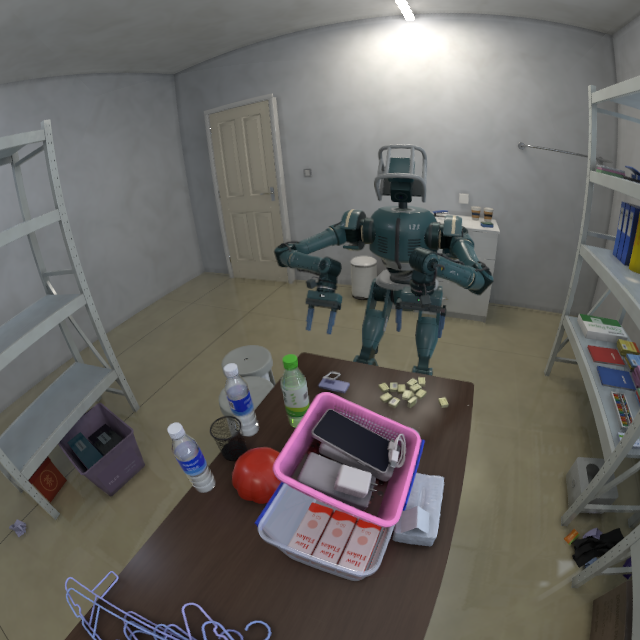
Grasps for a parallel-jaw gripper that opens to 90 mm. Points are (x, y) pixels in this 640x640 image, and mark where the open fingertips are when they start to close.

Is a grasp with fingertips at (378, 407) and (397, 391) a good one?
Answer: No

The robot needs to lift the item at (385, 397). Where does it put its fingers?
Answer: [[378, 394], [399, 408]]

